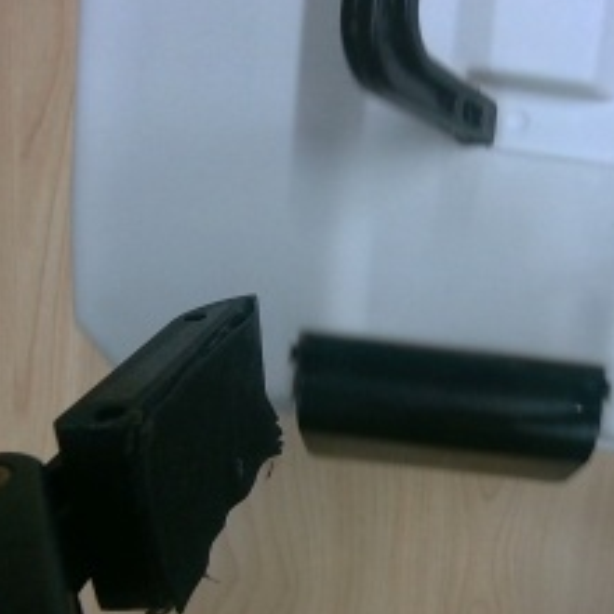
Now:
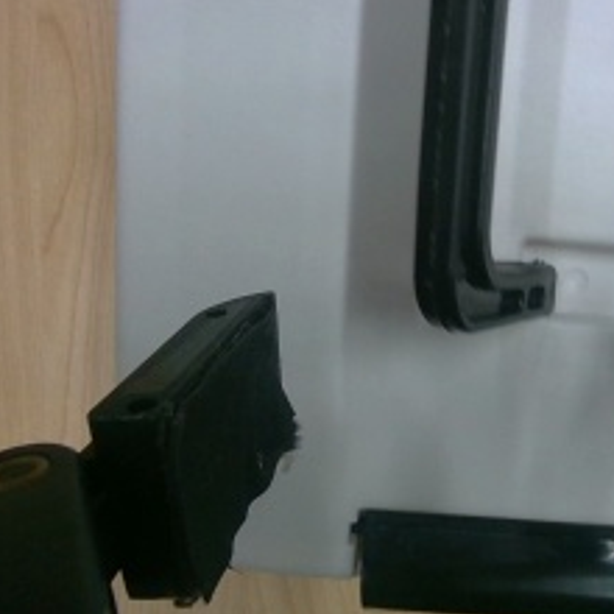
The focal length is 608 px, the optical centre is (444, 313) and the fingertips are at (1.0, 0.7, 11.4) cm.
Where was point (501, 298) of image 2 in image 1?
[436, 96]
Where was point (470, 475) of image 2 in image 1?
[408, 300]
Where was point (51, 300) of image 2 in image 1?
[28, 206]
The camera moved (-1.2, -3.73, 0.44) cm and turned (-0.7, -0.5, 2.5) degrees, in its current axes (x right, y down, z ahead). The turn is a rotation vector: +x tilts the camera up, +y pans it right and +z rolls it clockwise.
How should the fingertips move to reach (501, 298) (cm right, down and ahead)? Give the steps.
In image 1: (436, 96)
Lens distortion: small
With the camera's turn undone = (436, 96) rotated by (0.7, 0.5, -2.5) degrees = (432, 88)
Shift in y = 88 − 298 = -210 px
Pixels from centre = 88 − 313 = -225 px
Depth = (focal length × move down − pixels from centre × move ahead) / shift = (608 × (-3.73) − (-225) × 0.44) / (-210) = (-2267.84 − (-99)) / (-210) = -2168.84 / (-210) = 10.3 cm
Right of the camera = (x − centre x) × depth / focal length = (501 − 444) × 10.3 / 608 = 1.0 cm
Down from the camera = (y − centre y) × depth / focal length = (298 − 313) × 10.3 / 608 = -0.3 cm
From the fingertips = (right, down, depth) − fingertips = (1.0, -0.3, 10.3) − (1.0, 0.7, 11.4) = (0.0, -1.0, -1.1) cm
Between the fingers? maybe
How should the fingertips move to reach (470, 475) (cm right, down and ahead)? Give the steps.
In image 1: (408, 300)
Lens distortion: small
With the camera's turn undone = (408, 300) rotated by (0.7, 0.5, -2.5) degrees = (413, 294)
Shift in y = 294 − 475 = -181 px
Pixels from centre = 294 − 313 = -19 px
Depth = (focal length × move down − pixels from centre × move ahead) / shift = (608 × (-3.73) − (-19) × 0.44) / (-181) = (-2267.84 − (-8.36)) / (-181) = -2259.48 / (-181) = 12.5 cm
Right of the camera = (x − centre x) × depth / focal length = (470 − 444) × 12.5 / 608 = 0.5 cm
Down from the camera = (y − centre y) × depth / focal length = (475 − 313) × 12.5 / 608 = 3.3 cm
From the fingertips = (right, down, depth) − fingertips = (0.5, 3.3, 12.5) − (1.0, 0.7, 11.4) = (-0.5, 2.6, 1.1) cm
Between the fingers? no
